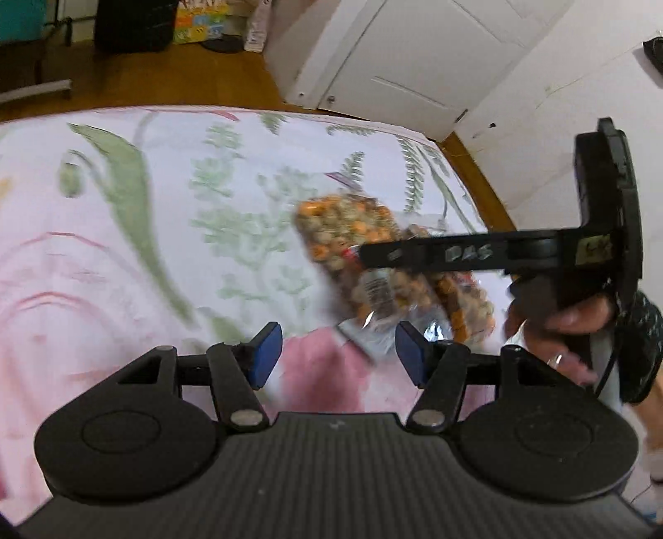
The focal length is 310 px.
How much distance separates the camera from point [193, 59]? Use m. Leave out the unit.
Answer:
1.034
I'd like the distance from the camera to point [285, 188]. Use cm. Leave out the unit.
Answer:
29.7
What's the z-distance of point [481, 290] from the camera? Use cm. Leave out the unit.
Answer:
31.8
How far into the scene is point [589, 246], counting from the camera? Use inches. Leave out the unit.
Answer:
4.5
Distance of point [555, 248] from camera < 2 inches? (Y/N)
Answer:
N
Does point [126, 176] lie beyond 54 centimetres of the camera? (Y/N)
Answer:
N
